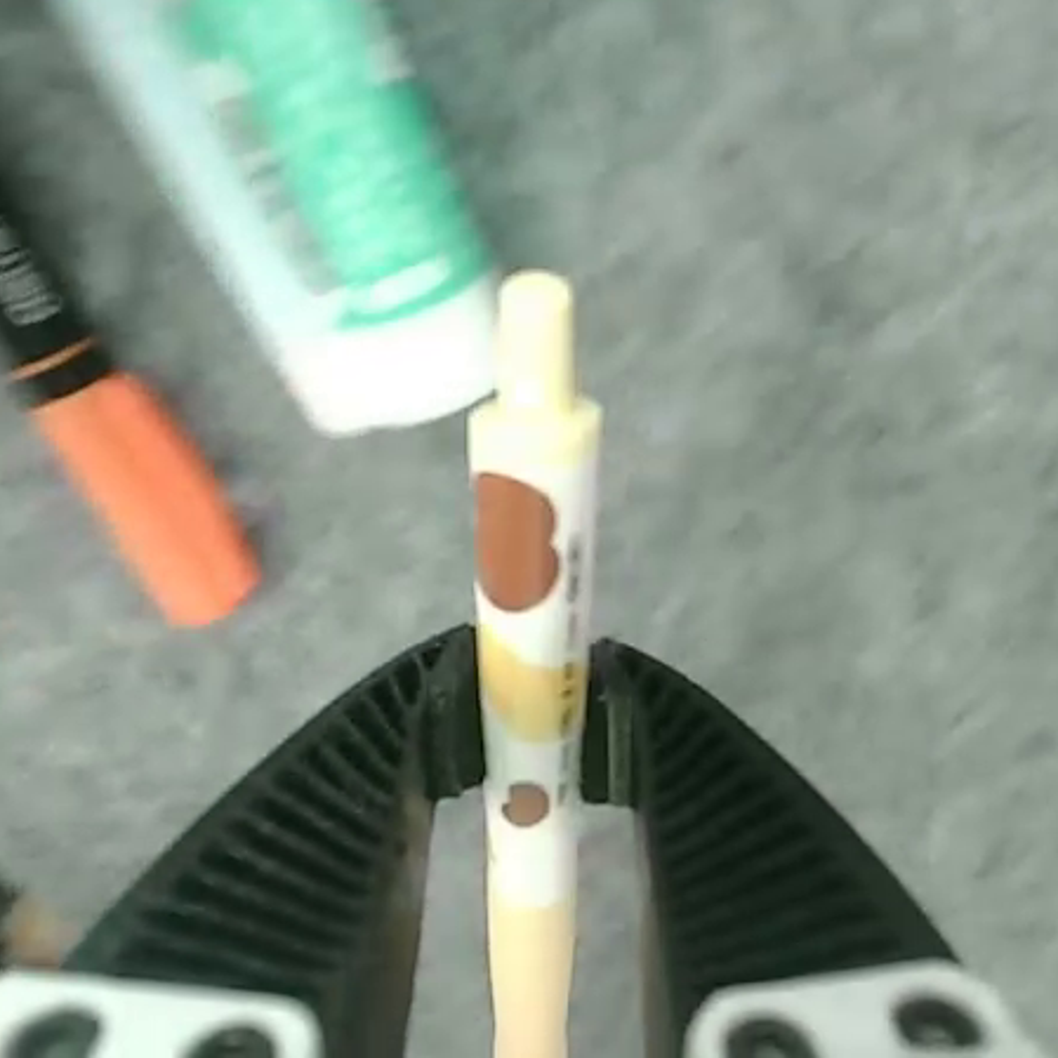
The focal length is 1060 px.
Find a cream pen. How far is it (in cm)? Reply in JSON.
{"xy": [531, 517], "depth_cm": 10.1}
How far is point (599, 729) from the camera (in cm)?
12.1
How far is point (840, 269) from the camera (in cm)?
12.6
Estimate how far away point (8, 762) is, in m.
0.20
